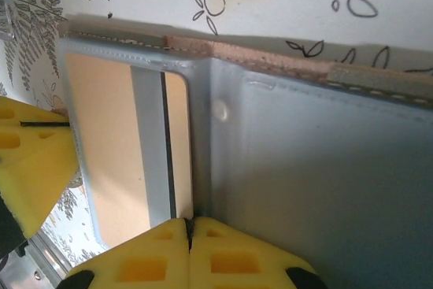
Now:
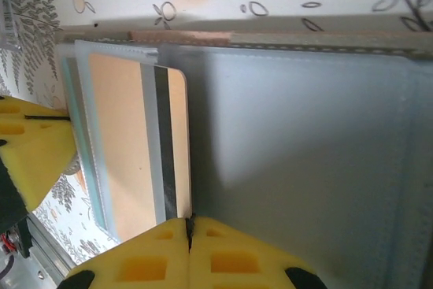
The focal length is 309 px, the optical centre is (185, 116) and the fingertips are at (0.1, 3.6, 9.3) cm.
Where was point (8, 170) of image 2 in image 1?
[1, 193]
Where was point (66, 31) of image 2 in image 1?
[71, 22]
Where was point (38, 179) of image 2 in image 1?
[38, 201]
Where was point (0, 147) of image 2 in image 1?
out of view
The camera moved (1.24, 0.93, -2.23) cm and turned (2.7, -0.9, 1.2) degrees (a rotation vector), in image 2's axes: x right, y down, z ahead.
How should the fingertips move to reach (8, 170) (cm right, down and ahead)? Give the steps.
In image 1: (1, 193)
Lens distortion: small
With the camera's turn undone = (1, 193) rotated by (-2.7, 0.9, -1.2) degrees = (7, 212)
Shift in y = 212 - 170 = 42 px
Pixels from centre = 212 - 116 = 96 px
Depth = (focal length · move down - pixels from centre · move ahead) / shift = (309 · 0.93 - 96 · (-2.23)) / 42 = (287.37 - (-214.08)) / 42 = 501.45 / 42 = 11.9 cm
Right of the camera = (x - centre x) · depth / focal length = (8 - 185) · 11.9 / 309 = -6.8 cm
Down from the camera = (y - centre y) · depth / focal length = (170 - 116) · 11.9 / 309 = 2.1 cm
From the fingertips = (right, down, depth) - fingertips = (-6.8, 2.1, 11.9) - (0.1, 3.6, 9.3) = (-6.9, -1.5, 2.6) cm
Between the fingers? no
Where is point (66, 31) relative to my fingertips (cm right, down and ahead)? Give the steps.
In image 1: (71, 22)
Lens distortion: small
With the camera's turn undone = (71, 22) rotated by (-2.7, 0.9, -1.2) degrees = (76, 40)
Shift in x = 76 - 66 = 10 px
Pixels from centre = 76 - 185 = -109 px
Depth = (focal length · move right - pixels from centre · move ahead) / shift = (309 · 1.24 - (-109) · (-2.23)) / 10 = (383.16 - 243.07) / 10 = 140.09 / 10 = 14.0 cm
Right of the camera = (x - centre x) · depth / focal length = (66 - 185) · 14.0 / 309 = -5.4 cm
Down from the camera = (y - centre y) · depth / focal length = (31 - 116) · 14.0 / 309 = -3.9 cm
From the fingertips = (right, down, depth) - fingertips = (-5.4, -3.9, 14.0) - (0.1, 3.6, 9.3) = (-5.5, -7.5, 4.7) cm
Between the fingers? no
